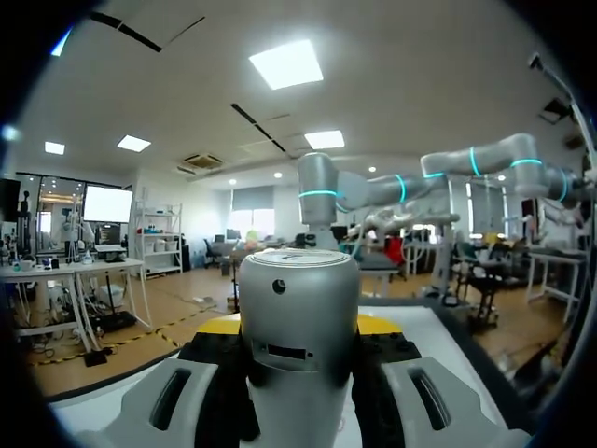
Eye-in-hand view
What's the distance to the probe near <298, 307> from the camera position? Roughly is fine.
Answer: about 7 cm
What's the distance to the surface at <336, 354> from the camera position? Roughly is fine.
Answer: about 7 cm
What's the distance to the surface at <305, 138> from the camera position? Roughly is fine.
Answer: about 317 cm
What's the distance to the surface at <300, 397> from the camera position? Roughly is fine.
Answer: about 6 cm
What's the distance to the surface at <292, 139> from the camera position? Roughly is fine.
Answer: about 319 cm
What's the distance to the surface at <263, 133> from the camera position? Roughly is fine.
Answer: about 293 cm
